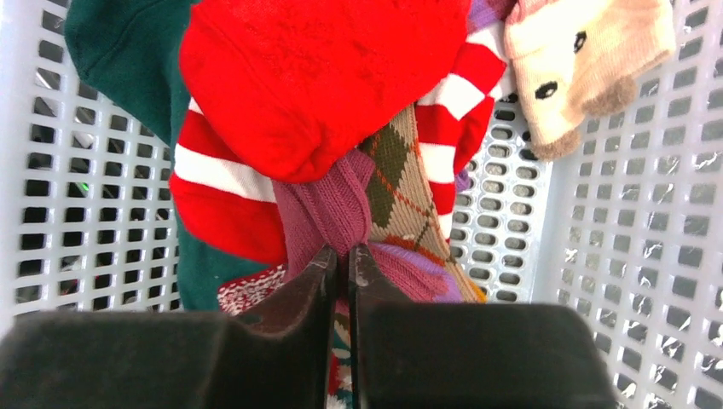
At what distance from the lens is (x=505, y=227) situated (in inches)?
7.68

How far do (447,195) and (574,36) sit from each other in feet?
0.276

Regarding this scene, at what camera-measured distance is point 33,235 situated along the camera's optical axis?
142mm

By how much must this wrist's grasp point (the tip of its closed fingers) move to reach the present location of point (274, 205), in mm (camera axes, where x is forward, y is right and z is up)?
(10, -30, 19)

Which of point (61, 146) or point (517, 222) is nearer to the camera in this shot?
point (61, 146)

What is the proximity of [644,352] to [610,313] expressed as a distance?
2.0cm

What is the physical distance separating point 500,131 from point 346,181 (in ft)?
0.328

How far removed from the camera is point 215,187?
15.3 cm

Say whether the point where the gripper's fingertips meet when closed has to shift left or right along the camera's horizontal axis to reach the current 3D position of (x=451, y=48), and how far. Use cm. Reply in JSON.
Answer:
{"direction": "right", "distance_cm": 4.2}

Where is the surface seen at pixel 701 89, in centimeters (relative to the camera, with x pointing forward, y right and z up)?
(12.3, 11.4, 4.0)

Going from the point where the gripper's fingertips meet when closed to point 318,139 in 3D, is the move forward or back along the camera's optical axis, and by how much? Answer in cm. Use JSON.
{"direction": "back", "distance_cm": 2.1}

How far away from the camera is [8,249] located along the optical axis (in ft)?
0.438

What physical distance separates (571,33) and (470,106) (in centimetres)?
4.9

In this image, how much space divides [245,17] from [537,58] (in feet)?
0.378

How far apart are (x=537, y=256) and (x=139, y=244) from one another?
0.203 meters

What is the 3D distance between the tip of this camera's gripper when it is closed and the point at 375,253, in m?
0.014

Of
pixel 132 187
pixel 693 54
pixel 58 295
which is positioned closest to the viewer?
pixel 693 54

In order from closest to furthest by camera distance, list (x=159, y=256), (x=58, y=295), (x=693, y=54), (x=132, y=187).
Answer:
(x=693, y=54), (x=58, y=295), (x=132, y=187), (x=159, y=256)

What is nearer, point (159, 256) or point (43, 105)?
point (43, 105)

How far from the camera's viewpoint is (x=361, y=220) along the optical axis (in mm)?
147

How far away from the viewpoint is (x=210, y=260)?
0.646 ft

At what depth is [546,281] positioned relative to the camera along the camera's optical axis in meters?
0.188

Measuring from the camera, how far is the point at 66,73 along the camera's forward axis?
14.1 centimetres

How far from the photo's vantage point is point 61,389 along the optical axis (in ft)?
0.097

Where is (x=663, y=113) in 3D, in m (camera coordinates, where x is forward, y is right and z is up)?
(0.135, 0.111, 0.035)

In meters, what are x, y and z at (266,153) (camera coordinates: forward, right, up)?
(0.128, -0.033, 0.019)

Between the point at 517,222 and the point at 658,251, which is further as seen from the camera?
the point at 517,222
